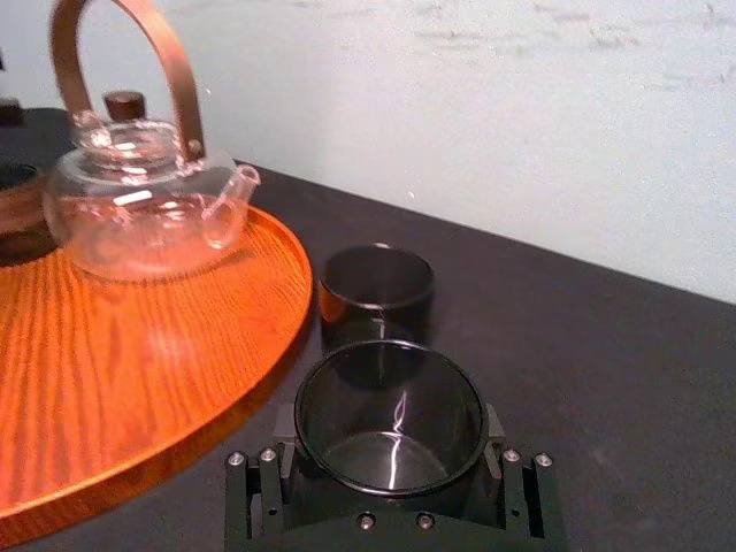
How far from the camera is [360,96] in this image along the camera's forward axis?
452mm

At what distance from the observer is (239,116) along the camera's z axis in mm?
554

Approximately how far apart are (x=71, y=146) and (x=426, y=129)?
0.493 meters

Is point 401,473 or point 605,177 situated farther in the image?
point 605,177

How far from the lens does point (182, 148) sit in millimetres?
301

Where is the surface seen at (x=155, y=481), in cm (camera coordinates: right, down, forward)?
(-9.8, 9.0, 20.5)

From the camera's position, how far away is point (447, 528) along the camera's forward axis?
0.119 meters

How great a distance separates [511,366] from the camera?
280 mm

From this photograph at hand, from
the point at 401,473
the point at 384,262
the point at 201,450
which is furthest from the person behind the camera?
the point at 384,262

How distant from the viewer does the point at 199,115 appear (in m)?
0.300

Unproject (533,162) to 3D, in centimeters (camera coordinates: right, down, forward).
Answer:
(14.0, -10.4, 39.0)

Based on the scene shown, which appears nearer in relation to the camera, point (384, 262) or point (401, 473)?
point (401, 473)

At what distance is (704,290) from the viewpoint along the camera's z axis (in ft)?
1.185

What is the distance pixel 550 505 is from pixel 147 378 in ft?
0.714

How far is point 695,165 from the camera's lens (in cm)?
32.9

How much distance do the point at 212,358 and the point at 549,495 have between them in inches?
7.95

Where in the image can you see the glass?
[389, 413]

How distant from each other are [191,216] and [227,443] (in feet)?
0.538
